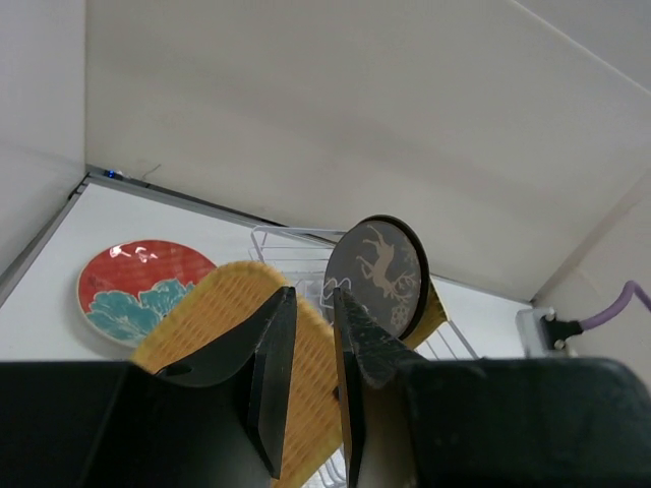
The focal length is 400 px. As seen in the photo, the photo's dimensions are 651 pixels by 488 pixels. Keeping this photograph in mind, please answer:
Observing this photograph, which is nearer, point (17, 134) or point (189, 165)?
point (17, 134)

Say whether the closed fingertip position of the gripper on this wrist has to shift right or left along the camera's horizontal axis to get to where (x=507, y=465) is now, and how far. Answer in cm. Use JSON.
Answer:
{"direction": "right", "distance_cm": 1.9}

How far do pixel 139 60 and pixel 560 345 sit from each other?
709 mm

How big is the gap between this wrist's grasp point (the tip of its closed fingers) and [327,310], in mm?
590

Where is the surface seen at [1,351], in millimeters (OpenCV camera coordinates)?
(-382, 119, 460)

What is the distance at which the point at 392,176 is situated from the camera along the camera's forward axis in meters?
0.838

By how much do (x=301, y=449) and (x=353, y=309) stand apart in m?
0.229

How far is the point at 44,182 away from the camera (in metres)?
0.609

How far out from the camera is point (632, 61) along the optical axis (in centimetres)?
74.0

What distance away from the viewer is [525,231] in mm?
976

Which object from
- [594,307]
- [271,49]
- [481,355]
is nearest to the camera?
[271,49]

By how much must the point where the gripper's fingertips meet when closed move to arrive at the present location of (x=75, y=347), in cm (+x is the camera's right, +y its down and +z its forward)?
(-31.4, 10.7, 34.8)

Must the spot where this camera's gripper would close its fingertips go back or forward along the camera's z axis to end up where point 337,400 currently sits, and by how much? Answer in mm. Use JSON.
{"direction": "forward", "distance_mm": 154}

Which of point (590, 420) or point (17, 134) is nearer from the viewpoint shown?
point (590, 420)

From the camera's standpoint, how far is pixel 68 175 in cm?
69.0

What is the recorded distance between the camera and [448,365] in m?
0.034

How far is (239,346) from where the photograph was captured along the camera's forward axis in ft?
0.289

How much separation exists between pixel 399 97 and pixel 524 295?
2.329 feet

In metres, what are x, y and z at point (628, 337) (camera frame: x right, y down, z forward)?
(0.672, 0.196, 0.882)

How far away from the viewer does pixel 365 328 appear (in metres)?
0.099

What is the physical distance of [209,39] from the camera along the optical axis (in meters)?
0.638

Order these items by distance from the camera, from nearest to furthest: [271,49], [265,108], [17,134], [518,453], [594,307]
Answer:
1. [518,453]
2. [17,134]
3. [271,49]
4. [265,108]
5. [594,307]

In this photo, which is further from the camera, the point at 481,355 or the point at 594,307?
the point at 594,307

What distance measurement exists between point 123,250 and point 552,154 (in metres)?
0.858

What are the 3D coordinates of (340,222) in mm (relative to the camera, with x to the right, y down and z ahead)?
(26, -62, 896)

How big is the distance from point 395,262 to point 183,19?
505 mm

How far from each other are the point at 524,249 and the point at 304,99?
67.7 cm
